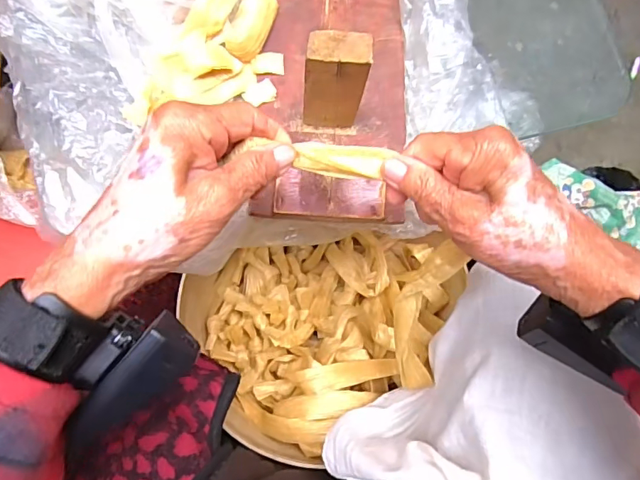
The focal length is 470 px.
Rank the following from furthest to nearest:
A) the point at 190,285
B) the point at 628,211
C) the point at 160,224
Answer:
the point at 628,211 → the point at 190,285 → the point at 160,224

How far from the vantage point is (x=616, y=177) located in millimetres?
786

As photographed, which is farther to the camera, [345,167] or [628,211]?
[628,211]

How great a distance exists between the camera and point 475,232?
234mm

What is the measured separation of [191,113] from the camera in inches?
8.77

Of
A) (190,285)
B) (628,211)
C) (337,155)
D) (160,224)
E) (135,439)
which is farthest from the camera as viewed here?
(628,211)

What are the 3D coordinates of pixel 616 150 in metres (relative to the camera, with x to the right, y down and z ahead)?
(0.544, -0.163, 0.853)

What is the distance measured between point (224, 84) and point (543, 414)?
33.3 cm

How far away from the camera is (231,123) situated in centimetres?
23.7

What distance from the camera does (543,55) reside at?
89.9 centimetres

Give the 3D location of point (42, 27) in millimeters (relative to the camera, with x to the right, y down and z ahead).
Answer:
(-220, -168, 368)

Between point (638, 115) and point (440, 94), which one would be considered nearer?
point (440, 94)

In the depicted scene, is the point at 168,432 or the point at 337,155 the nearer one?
the point at 337,155

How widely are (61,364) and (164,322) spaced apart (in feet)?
0.18

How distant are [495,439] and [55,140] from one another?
1.253 ft

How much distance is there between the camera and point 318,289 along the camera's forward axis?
1.737 ft

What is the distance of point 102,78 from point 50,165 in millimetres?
80

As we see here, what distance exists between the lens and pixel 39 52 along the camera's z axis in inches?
14.16

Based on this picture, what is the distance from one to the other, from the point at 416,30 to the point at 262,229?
0.652 feet

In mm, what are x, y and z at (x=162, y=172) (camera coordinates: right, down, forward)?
(-73, -31, 216)

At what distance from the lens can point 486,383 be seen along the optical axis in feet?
1.08

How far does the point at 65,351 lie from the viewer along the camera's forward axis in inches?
7.87

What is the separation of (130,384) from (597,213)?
2.315 ft
